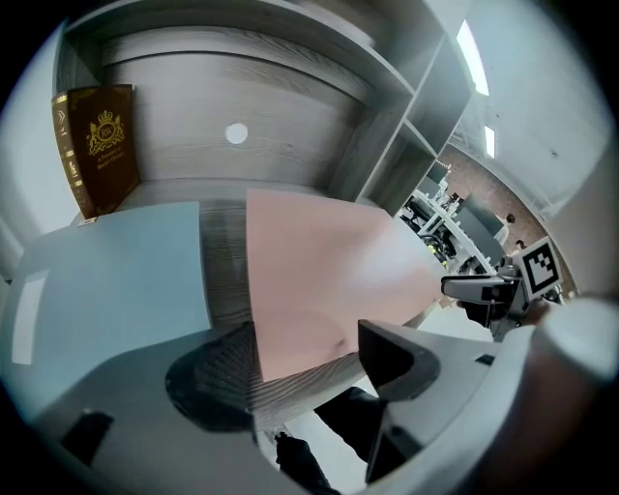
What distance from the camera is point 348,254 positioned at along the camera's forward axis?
13.8 cm

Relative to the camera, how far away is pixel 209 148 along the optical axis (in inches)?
9.67

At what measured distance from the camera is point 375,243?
0.162 meters

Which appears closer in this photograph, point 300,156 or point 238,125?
point 238,125

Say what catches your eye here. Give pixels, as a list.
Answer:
- brown book (102, 145)

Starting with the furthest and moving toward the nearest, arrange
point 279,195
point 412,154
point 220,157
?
point 412,154, point 220,157, point 279,195

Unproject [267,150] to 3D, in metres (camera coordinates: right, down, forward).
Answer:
(-0.097, -0.245, 0.306)

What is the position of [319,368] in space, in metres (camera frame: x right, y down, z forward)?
(0.014, 0.135, 0.138)

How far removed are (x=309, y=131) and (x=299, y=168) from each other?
10.5 cm

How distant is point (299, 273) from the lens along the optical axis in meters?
0.114

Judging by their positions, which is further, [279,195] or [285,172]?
[285,172]

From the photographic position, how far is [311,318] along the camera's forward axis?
9.8cm

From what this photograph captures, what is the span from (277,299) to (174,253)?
101mm

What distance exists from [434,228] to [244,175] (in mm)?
2866

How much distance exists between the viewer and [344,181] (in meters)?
0.393

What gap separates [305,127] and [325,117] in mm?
58

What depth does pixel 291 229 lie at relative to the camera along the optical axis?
137 mm

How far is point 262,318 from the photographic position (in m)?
0.090
